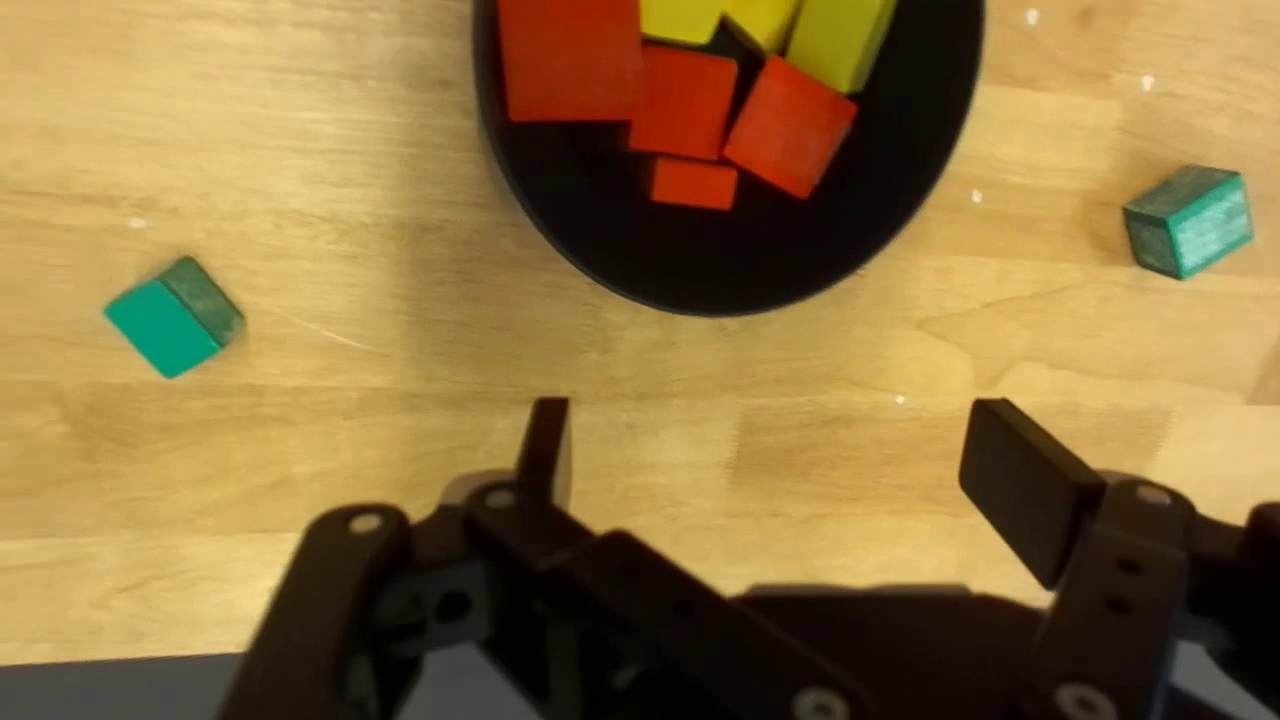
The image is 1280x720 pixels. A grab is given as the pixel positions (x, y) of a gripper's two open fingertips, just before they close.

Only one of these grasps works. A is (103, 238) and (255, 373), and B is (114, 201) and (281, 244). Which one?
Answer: A

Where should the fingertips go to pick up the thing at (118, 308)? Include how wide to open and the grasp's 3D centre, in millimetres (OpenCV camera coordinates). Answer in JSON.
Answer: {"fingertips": [[106, 285], [267, 321]], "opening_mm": 56, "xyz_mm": [-176, -23, 285]}

